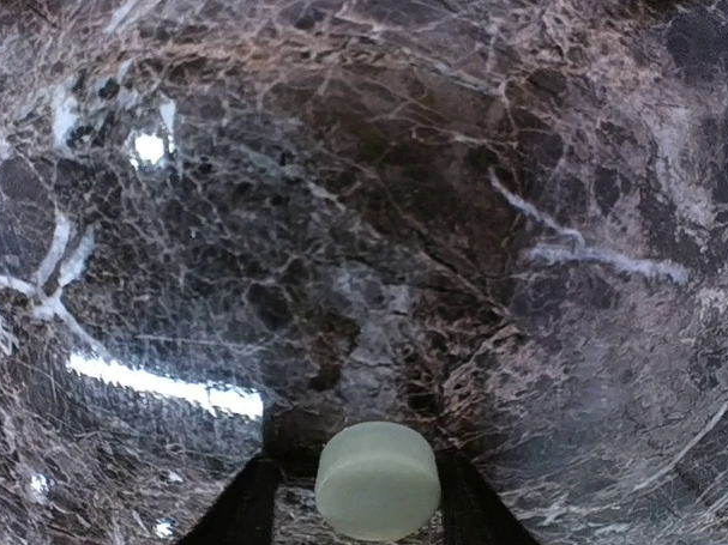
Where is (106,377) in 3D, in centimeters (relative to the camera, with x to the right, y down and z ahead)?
(-6.8, 2.8, 9.1)

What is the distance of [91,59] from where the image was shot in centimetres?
7.3

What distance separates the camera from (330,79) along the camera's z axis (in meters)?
0.07

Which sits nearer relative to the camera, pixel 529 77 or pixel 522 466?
pixel 529 77

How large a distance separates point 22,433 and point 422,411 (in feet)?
0.43

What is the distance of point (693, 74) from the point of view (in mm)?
71

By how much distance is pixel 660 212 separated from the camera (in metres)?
0.08

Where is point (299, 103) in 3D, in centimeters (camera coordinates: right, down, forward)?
(-1.3, -3.3, 7.6)

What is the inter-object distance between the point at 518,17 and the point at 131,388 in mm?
127

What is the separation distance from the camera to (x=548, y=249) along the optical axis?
82 millimetres

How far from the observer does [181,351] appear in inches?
3.49

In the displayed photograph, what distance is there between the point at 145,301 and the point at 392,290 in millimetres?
57

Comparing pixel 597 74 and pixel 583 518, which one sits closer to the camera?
pixel 597 74

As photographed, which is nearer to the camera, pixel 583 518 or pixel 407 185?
pixel 407 185

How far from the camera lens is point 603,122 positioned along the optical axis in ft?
0.25

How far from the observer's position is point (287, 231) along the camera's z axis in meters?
0.08

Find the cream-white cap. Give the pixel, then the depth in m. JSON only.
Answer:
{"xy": [378, 482], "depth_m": 0.083}

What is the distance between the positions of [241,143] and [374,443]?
0.07 m
